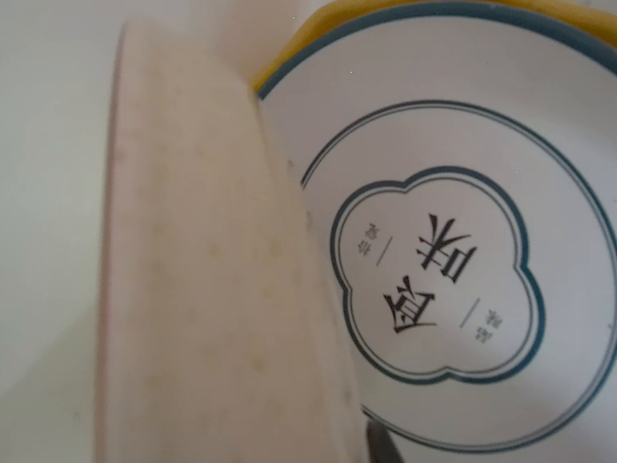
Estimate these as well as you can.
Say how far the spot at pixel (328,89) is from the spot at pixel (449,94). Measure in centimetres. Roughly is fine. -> ~4 cm
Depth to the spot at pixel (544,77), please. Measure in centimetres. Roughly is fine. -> ~13 cm
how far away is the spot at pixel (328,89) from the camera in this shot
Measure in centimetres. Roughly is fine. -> ~16 cm
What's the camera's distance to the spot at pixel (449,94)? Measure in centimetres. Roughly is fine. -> ~15 cm
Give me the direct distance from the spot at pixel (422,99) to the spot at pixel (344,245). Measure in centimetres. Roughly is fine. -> ~6 cm
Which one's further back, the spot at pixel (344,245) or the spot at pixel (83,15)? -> the spot at pixel (344,245)
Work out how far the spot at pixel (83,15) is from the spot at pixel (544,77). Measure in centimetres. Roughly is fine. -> ~13 cm
